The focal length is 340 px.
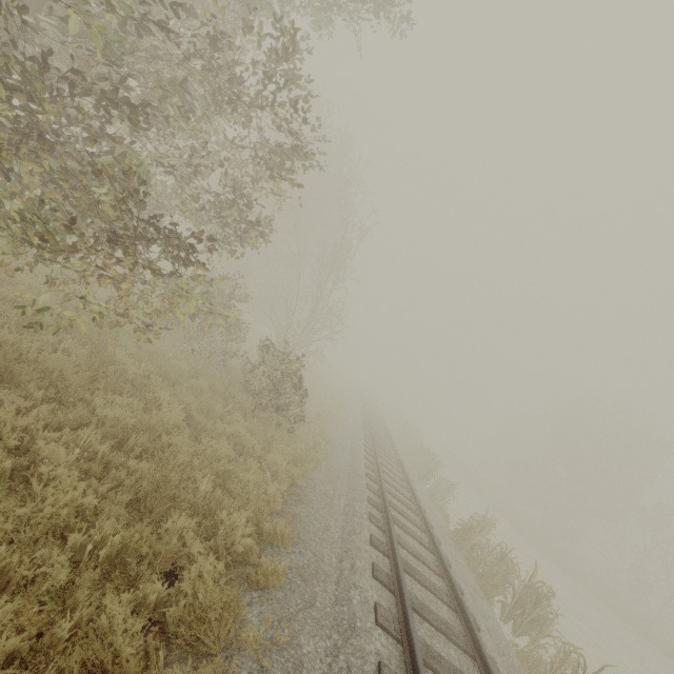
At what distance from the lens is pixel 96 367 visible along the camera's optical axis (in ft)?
20.6

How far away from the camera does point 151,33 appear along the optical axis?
186 inches

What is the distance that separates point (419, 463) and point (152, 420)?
1694 cm

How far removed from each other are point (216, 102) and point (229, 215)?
190 cm

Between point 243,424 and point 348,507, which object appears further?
point 243,424

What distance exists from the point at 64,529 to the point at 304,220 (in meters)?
24.3

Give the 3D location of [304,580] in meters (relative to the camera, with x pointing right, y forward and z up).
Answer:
(-0.44, 4.61, -3.34)

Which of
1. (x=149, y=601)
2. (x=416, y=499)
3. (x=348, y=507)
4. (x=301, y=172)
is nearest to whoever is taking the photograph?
(x=149, y=601)

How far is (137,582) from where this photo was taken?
357 cm

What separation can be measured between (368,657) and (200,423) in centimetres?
493

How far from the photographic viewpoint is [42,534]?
3.43m

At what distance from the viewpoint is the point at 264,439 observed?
28.7ft

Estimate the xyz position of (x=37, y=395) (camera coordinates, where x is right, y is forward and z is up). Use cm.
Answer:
(-440, 495, -86)

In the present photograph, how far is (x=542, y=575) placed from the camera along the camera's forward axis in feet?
66.2

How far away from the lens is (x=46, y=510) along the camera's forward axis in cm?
304

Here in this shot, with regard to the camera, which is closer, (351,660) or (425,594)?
(351,660)

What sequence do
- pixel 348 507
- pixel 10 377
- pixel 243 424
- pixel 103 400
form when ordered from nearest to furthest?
pixel 10 377 < pixel 103 400 < pixel 348 507 < pixel 243 424

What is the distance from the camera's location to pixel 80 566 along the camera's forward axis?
11.1ft

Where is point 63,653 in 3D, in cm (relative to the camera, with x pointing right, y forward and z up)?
(-207, 256, -240)

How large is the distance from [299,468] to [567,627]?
15.2 meters

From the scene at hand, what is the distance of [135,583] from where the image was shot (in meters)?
3.65

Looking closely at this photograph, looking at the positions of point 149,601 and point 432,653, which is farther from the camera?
point 432,653
